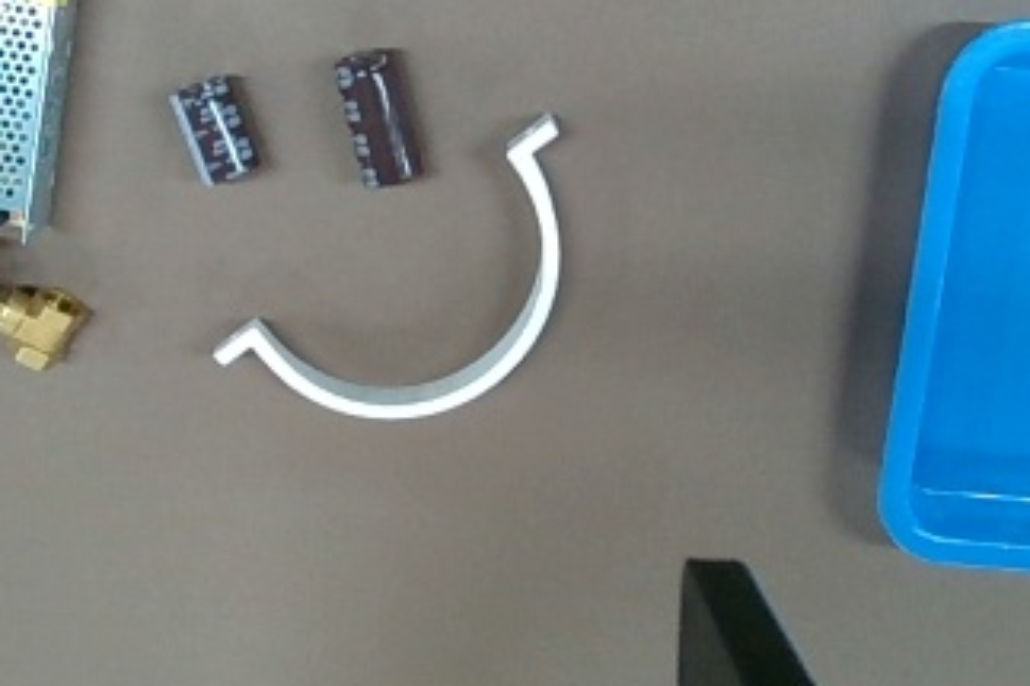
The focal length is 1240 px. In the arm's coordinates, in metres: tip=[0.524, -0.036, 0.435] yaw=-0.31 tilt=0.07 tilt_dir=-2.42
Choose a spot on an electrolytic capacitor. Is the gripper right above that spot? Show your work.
Electrolytic capacitor: pixel (371, 84)
Going straight down, the gripper lands at: (402, 163)
Offset right in the picture: about -0.013 m
Offset up in the picture: about 0.038 m
Picture right, in the arm's axes = (cos(yaw), sin(yaw)) = (cos(-0.31), sin(-0.31)) = (0.952, -0.305)
Picture up, in the arm's axes = (-sin(yaw), cos(yaw)) = (0.305, 0.952)
Move = offset right * picture right + offset up * picture up = -0.013 * (0.952, -0.305) + 0.038 * (0.305, 0.952) = (-0.001, 0.040) m
Target = tip + move = (0.524, -0.036) + (-0.001, 0.040) = (0.523, 0.004) m
Length of the move = sqrt((-0.001)^2 + 0.040^2) = 0.040 m
Lined up (within 0.02 m)? 0.040 >= 0.02, so no
